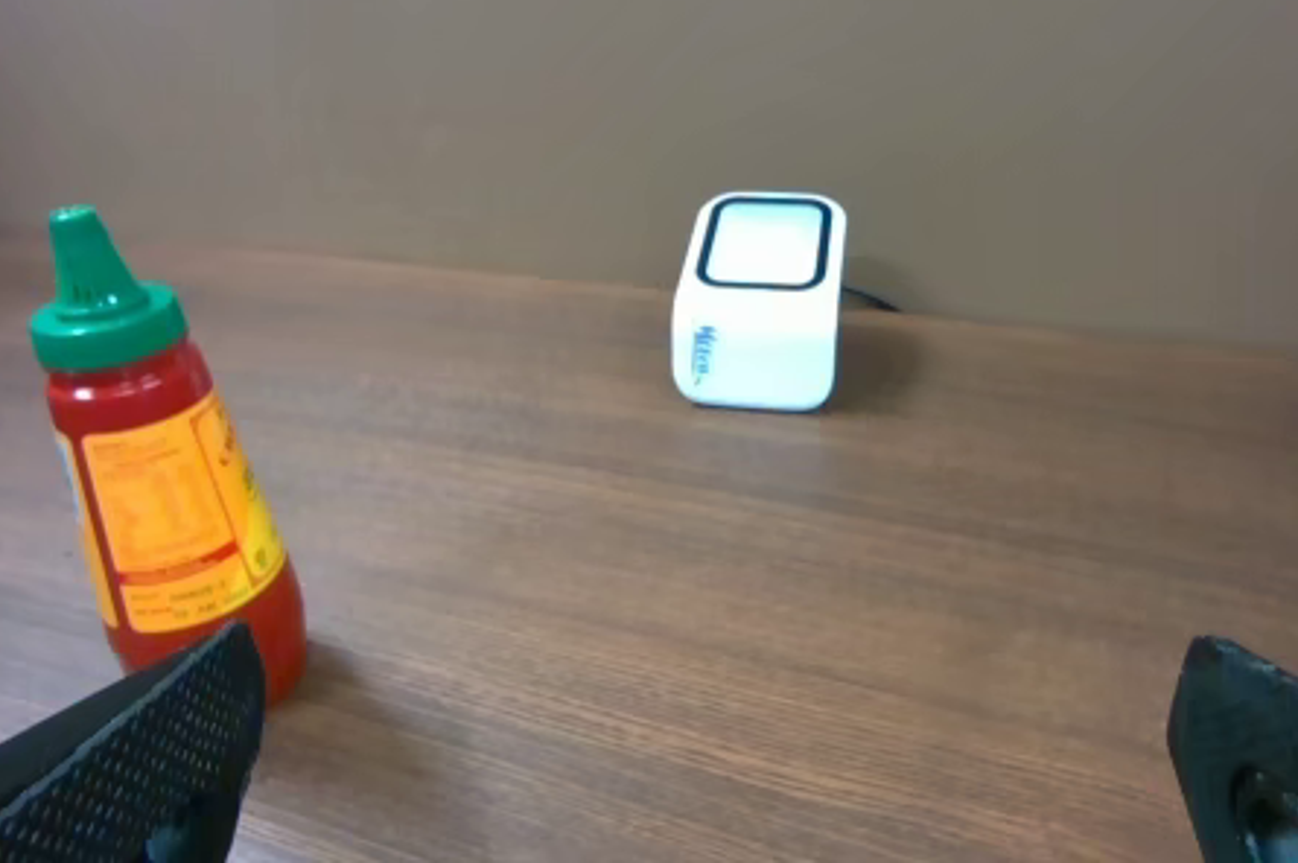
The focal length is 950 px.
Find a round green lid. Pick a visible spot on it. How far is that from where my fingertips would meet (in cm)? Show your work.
Where the fingertips would meet: at (715, 682), depth: about 9.5 cm
Round green lid: at (106, 325), depth: about 27.6 cm
Ahead = object depth - fingertip depth = 27.6 - 9.5 = 18.1 cm
Right of the fingertips: about -17.9 cm
Down from the fingertips: about -3.8 cm
Straight-line distance = sqrt(ahead^2 + right^2 + down^2) = sqrt(18.1^2 + (-17.9)^2 + (-3.8)^2) = 25.7 cm
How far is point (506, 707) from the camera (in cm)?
33.8
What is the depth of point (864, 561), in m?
0.408
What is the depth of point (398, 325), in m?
0.651
